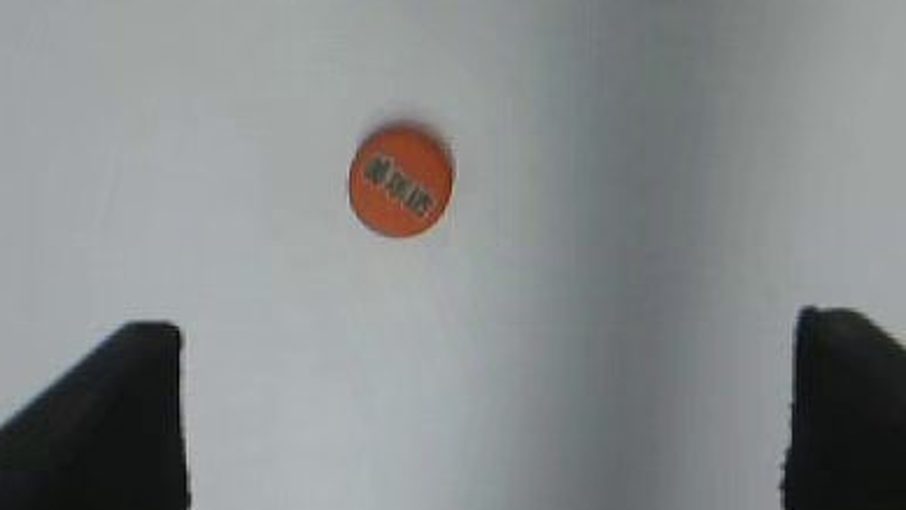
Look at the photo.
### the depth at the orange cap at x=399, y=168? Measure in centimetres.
32.3 centimeters

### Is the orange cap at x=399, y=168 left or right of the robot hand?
left

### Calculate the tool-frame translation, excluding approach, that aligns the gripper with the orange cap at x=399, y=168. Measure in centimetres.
2.2 centimeters left; 6.1 centimeters down

